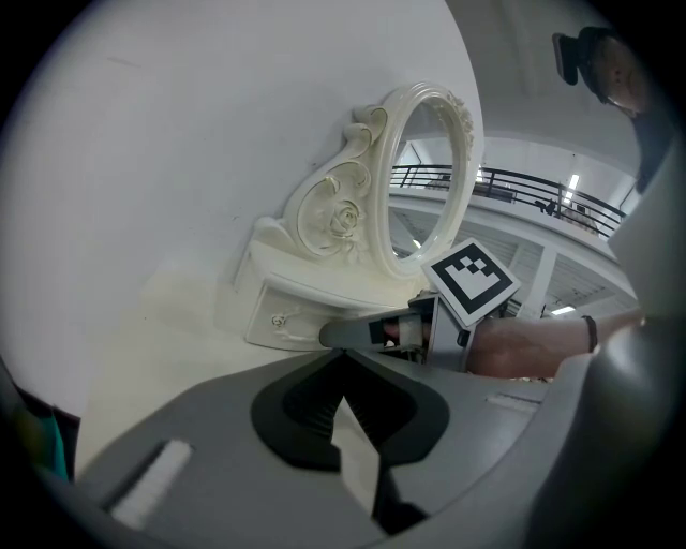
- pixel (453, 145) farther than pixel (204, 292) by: 11 in
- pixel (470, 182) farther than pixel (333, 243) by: 11 in
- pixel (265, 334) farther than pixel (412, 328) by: 1 in
